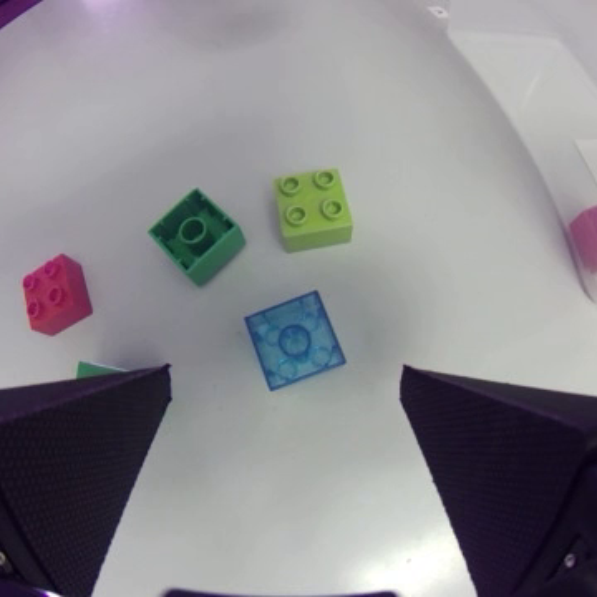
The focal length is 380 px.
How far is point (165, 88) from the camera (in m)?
0.229
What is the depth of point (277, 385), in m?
0.142
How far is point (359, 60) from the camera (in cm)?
22.3
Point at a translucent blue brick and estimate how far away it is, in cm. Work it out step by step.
Location: (292, 332)
Endpoints: (258, 354), (331, 326)
Span in pixels = √((331 − 258)² + (354 − 326)²) = 78 px
Physical span ≈ 3.1 cm
Distance from the camera = focal length × physical span / span in pixels = 380 × 3.1 / 78 = 15.1 cm
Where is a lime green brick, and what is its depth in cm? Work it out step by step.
Location: (310, 193)
Endpoints: (307, 173), (319, 245)
Span in pixels = √((319 − 307)² + (245 − 173)²) = 73 px
Physical span ≈ 3.5 cm
Distance from the camera = focal length × physical span / span in pixels = 380 × 3.5 / 73 = 18.2 cm
